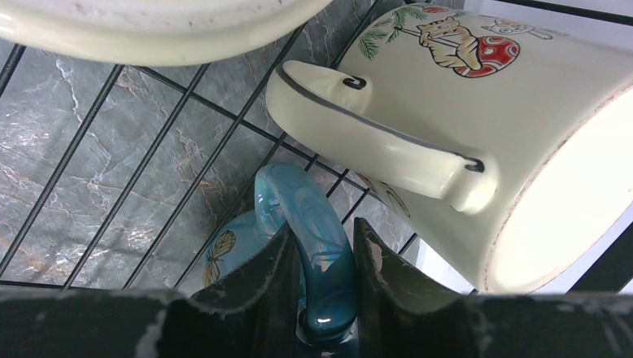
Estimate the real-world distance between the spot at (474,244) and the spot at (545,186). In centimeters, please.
Best guess: 3 centimeters.

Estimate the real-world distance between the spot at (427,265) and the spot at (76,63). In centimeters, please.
Best guess: 37 centimeters.

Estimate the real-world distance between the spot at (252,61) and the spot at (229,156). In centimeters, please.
Best guess: 5 centimeters.

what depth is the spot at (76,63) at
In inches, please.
About 6 inches from the camera.

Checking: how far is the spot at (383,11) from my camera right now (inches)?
Approximately 8 inches.

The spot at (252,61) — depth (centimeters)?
Somewhere near 18 centimeters.

